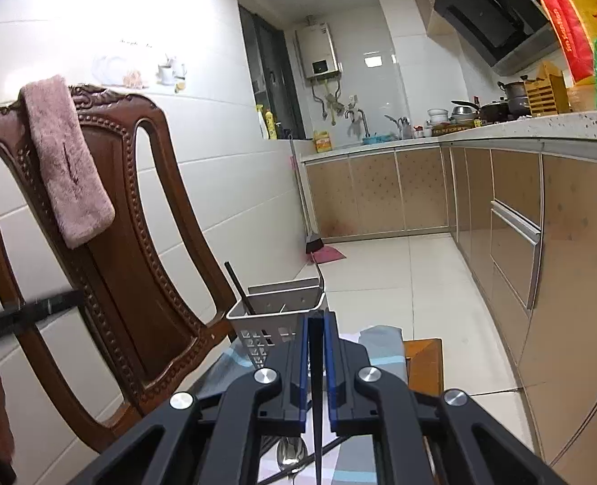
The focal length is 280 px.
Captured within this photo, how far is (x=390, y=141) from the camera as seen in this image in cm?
209.4

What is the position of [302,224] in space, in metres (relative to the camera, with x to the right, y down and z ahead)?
(0.029, -0.138, 2.121)

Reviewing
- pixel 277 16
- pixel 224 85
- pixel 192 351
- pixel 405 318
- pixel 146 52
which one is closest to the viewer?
pixel 192 351

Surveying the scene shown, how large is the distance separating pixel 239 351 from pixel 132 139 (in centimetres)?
46.1

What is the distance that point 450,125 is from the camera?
1682 millimetres

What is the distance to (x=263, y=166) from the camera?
5.421 feet

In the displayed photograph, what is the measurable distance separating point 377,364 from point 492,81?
226.0 centimetres

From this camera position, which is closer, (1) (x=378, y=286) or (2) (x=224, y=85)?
(2) (x=224, y=85)

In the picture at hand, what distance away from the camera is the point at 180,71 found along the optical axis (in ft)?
3.224

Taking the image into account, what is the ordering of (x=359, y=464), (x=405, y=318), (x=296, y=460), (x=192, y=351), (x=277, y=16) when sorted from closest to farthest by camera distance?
(x=359, y=464) → (x=296, y=460) → (x=192, y=351) → (x=405, y=318) → (x=277, y=16)

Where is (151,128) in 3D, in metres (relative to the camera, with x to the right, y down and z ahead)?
(-0.303, -0.233, 0.474)

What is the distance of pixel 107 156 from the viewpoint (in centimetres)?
38.1

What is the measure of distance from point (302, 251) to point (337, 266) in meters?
0.302

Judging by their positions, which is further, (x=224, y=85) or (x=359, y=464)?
(x=224, y=85)

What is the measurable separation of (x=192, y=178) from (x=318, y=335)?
1.107m

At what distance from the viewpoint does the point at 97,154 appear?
362mm

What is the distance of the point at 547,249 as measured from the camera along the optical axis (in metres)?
0.467

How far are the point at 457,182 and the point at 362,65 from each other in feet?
5.276

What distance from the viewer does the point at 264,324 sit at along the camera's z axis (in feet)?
1.228

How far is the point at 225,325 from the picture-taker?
1.708 feet

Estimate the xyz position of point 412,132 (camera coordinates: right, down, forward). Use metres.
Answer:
(0.924, -0.916, 2.025)

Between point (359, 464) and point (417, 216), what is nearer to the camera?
point (359, 464)

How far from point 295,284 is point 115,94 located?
500 mm
